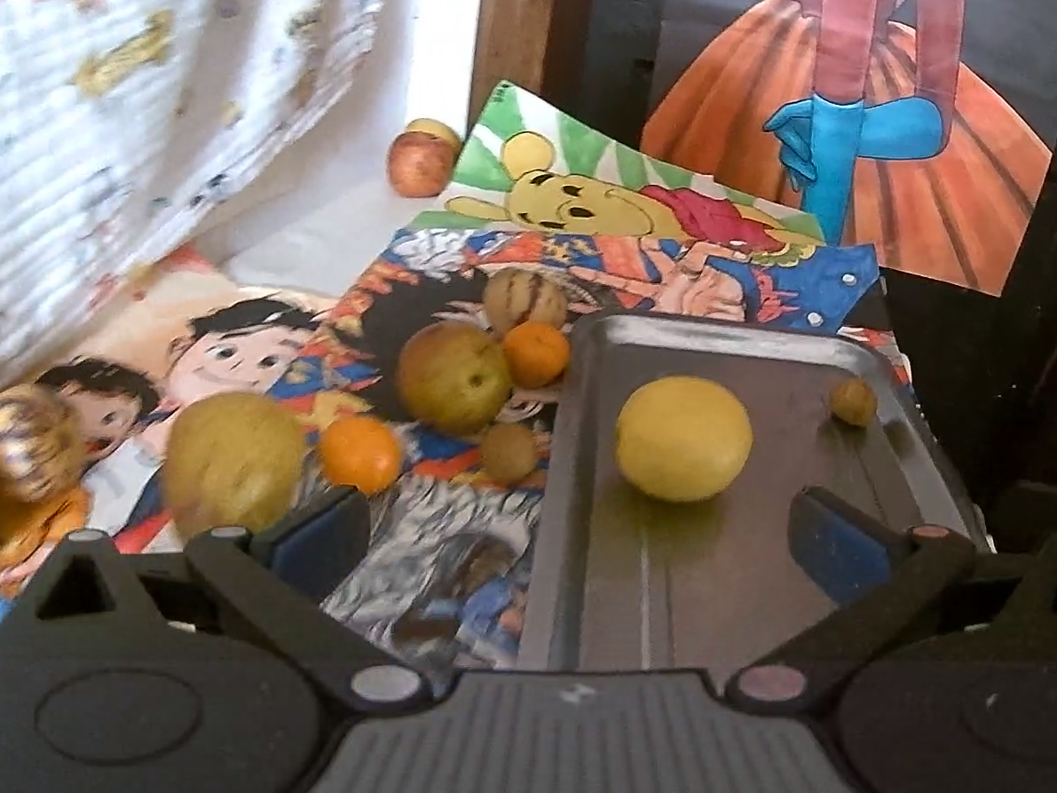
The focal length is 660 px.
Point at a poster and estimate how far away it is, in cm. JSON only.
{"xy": [867, 72], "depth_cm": 76.8}
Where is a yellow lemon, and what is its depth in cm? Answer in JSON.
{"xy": [682, 438], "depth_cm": 26.8}
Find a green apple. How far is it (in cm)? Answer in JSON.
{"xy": [454, 378], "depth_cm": 27.9}
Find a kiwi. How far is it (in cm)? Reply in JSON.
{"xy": [509, 451], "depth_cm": 27.9}
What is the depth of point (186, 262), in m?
0.373
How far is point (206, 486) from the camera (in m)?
0.198
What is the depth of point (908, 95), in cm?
76.9
